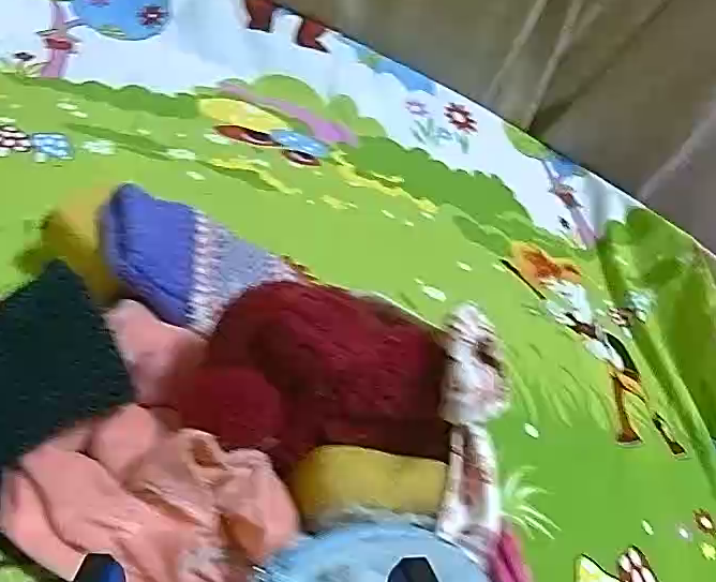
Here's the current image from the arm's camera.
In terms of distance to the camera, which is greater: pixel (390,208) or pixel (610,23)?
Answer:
pixel (610,23)
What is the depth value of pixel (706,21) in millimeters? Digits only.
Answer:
647
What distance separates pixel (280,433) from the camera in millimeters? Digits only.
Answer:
236
